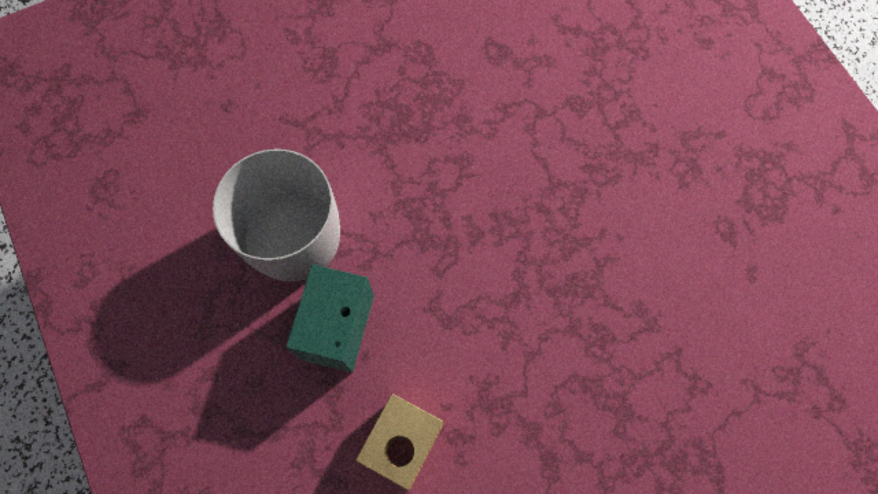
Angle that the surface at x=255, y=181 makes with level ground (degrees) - 87°
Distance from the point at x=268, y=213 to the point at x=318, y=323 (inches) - 6in
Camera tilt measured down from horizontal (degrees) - 72°
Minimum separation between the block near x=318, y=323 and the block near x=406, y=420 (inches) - 2in
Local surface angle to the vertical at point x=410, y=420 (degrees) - 90°
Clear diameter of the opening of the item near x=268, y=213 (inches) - 4in
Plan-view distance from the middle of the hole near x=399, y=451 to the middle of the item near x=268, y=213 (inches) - 9in
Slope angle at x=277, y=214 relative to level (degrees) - 0°
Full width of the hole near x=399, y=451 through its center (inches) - 1in
